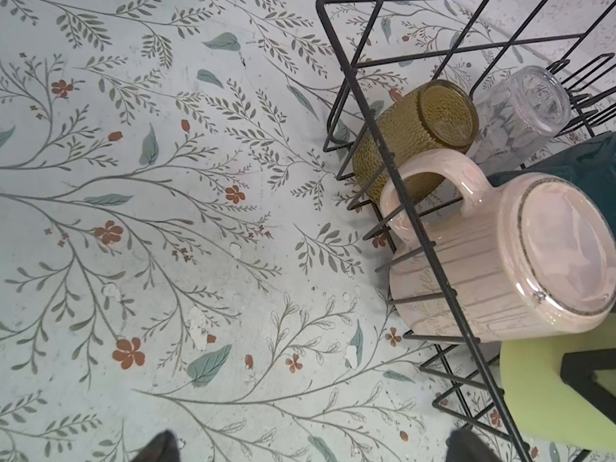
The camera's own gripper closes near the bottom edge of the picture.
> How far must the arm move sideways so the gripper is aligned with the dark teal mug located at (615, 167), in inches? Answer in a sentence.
The left/right gap between the gripper fingers and the dark teal mug located at (615, 167) measures 7.4in to the right.
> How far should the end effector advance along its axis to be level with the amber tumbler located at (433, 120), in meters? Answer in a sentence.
For the fingertips to be even with the amber tumbler located at (433, 120), the arm must advance 0.181m.
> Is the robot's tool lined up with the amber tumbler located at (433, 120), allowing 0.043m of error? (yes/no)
no
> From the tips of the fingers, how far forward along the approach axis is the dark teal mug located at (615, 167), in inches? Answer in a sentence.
The forward distance from the fingertips along the gripper's axis to the dark teal mug located at (615, 167) is 6.8in.
